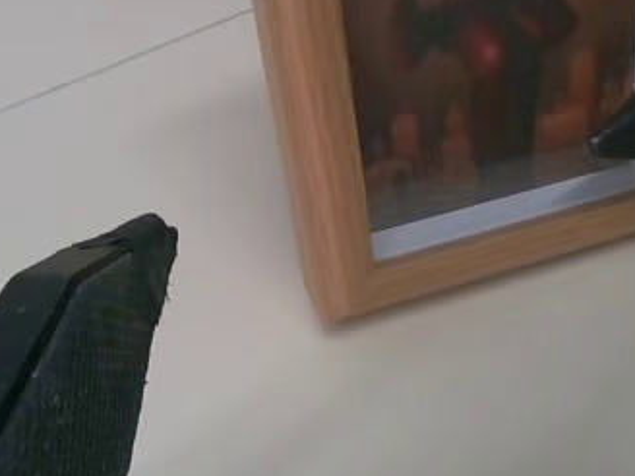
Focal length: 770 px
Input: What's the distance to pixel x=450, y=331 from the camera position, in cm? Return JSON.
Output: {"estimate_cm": 20.0}
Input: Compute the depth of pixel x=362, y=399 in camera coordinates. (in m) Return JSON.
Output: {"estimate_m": 0.187}
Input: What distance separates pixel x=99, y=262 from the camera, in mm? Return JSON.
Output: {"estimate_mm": 84}
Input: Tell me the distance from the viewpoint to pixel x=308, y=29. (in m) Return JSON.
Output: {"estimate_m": 0.155}
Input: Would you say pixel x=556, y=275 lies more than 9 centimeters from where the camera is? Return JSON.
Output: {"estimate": true}
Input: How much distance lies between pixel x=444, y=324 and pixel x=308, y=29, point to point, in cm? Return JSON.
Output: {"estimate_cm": 8.8}
